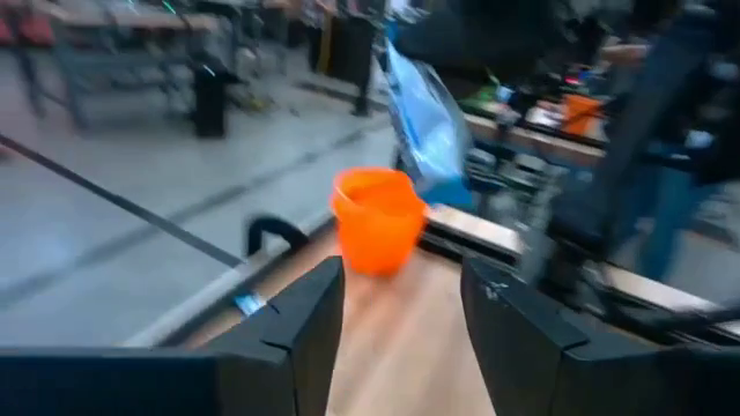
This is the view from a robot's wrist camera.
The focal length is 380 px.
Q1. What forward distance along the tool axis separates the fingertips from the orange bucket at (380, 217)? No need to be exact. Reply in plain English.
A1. Along the gripper's pointing direction, the orange bucket lies ahead of the fingertips by 37 cm.

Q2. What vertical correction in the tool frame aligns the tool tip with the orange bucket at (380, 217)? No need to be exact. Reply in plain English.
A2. For the arm to point straight at the orange bucket at (380, 217), its up/down shift in gripper coordinates is 12 cm down.

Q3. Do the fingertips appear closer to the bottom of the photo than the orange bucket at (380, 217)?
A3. Yes.

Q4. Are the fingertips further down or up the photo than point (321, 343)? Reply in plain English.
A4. In the photo, the fingertips appear further up.

